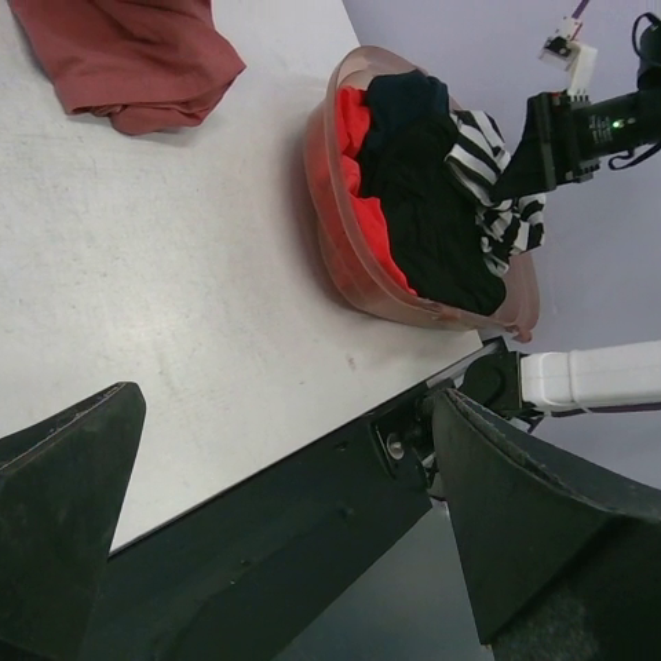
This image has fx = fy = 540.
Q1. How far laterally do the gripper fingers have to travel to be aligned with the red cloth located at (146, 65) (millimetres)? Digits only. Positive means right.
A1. -135

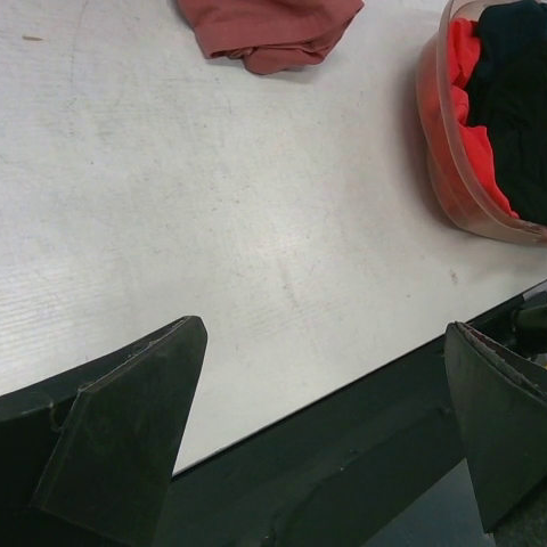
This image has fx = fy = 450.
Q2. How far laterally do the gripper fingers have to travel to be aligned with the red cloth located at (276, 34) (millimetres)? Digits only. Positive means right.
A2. -59

